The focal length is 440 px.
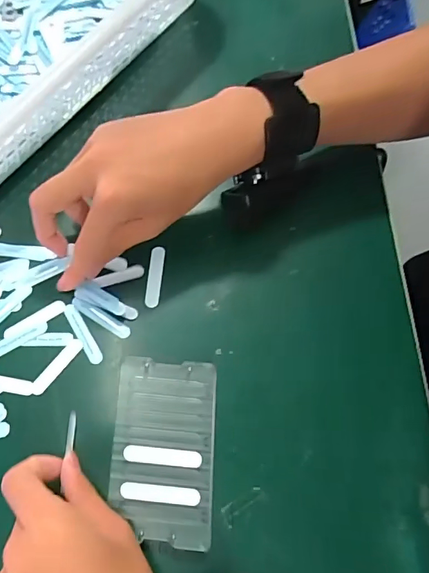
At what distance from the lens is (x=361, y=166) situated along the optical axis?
15.11 inches

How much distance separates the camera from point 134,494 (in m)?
0.262

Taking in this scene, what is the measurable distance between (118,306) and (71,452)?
0.369ft

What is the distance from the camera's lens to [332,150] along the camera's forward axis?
0.381m

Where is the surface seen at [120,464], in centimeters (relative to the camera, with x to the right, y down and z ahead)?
(-6.4, 12.0, 26.9)

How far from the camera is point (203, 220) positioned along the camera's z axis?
37.2 cm

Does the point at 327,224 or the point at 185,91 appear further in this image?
the point at 185,91

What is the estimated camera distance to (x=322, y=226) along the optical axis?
37.8 centimetres

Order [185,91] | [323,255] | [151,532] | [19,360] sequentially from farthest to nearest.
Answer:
[185,91] > [323,255] > [19,360] > [151,532]

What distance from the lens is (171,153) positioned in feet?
0.961

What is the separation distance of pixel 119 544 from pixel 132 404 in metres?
0.097

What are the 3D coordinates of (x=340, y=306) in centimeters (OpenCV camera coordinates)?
(8.6, 2.1, 36.4)

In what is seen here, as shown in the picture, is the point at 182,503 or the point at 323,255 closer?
the point at 182,503

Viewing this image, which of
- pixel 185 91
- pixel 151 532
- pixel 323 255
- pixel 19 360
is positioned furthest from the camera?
pixel 185 91

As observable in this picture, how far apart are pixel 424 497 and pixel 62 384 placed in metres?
0.253

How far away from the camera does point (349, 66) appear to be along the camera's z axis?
0.351 m

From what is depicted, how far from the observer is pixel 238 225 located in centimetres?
37.5

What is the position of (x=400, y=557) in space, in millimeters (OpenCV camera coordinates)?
(113, 177, 294)

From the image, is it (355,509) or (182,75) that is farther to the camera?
(182,75)

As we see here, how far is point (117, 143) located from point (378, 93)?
17.4 centimetres

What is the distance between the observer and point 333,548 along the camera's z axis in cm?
28.7

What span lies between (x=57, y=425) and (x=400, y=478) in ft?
0.767

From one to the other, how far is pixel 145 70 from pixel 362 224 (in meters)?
0.235
